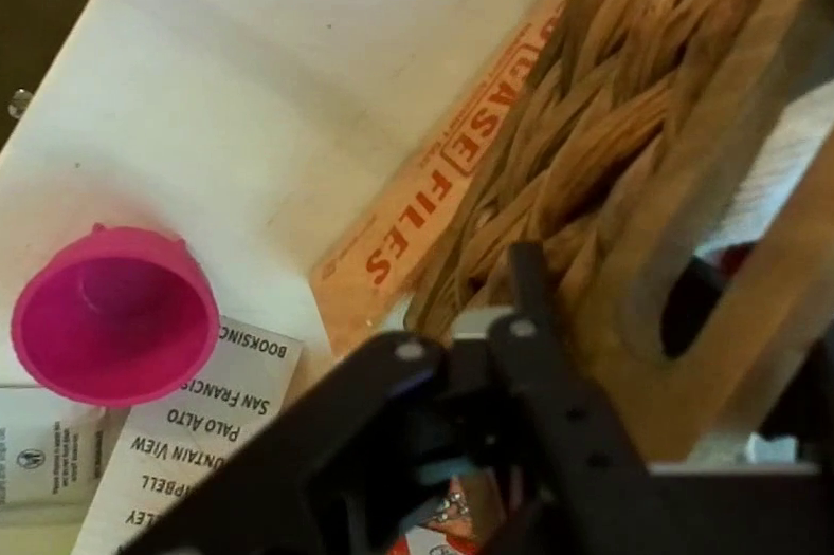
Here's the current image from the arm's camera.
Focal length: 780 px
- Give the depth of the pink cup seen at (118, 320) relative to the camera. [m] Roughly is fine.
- ~0.27 m
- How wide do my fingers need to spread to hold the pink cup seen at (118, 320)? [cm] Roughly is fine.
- ~6 cm
